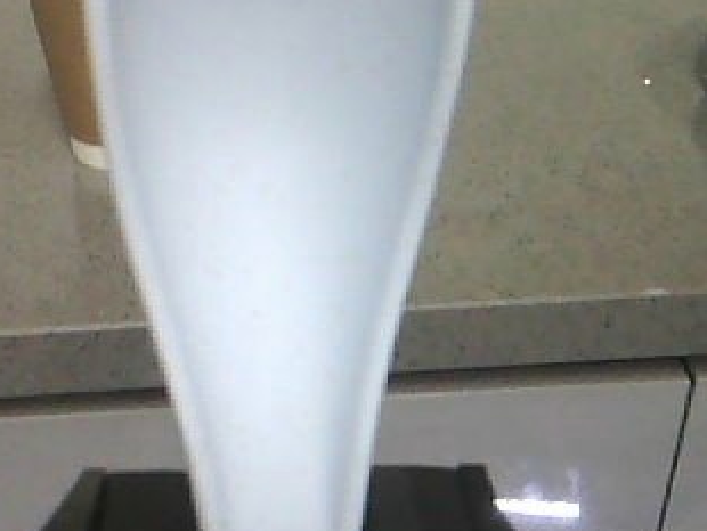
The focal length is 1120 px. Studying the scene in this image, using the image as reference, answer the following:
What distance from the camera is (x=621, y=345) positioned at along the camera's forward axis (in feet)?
1.856

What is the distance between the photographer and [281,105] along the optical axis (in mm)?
114

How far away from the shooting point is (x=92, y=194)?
61.6 centimetres

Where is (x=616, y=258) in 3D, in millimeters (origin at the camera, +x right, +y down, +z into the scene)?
(130, -3, 573)

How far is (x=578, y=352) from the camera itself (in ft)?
1.855

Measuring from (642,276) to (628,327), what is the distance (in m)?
0.025

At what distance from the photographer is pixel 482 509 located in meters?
0.105

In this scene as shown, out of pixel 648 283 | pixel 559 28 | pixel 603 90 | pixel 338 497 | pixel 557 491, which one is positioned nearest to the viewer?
pixel 338 497

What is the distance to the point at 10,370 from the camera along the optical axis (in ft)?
1.735

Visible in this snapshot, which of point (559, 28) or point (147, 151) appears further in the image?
point (559, 28)

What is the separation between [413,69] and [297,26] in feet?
0.041

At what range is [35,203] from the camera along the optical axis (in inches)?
23.96

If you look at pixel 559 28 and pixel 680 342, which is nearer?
pixel 680 342

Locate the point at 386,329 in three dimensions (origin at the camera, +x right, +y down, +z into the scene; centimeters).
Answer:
(0.3, 0.6, 11.0)

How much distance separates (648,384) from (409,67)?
50.1 centimetres

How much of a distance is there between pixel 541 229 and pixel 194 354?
499 mm

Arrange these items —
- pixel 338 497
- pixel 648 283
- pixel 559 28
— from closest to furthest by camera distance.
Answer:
pixel 338 497 < pixel 648 283 < pixel 559 28

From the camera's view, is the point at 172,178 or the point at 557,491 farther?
the point at 557,491

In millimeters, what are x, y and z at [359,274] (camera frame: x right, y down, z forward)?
(1, 1, 111)

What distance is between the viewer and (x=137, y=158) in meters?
0.110

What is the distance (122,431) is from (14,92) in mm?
271

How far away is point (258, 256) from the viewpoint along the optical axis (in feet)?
0.364
